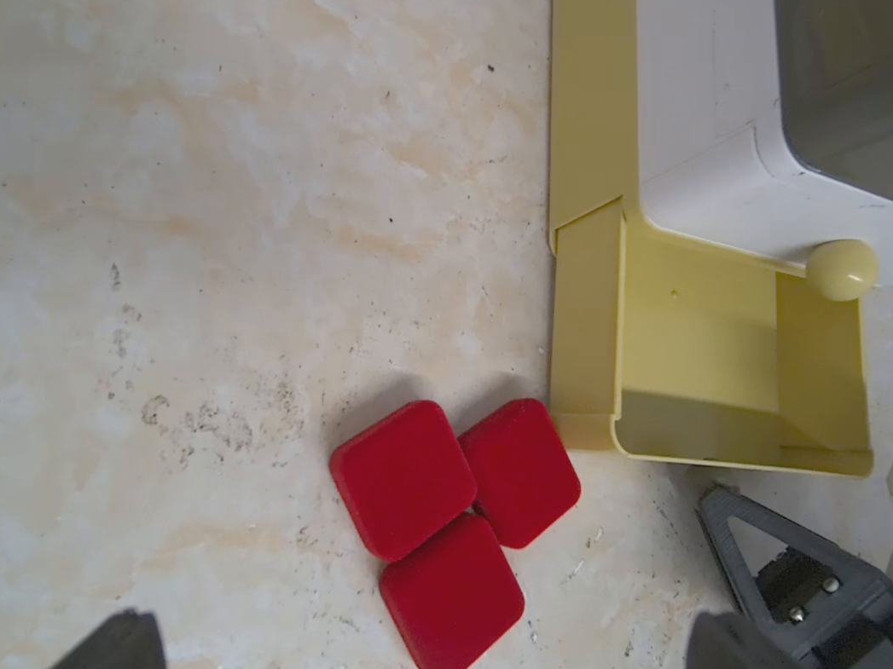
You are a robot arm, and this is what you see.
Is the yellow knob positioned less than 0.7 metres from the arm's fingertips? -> yes
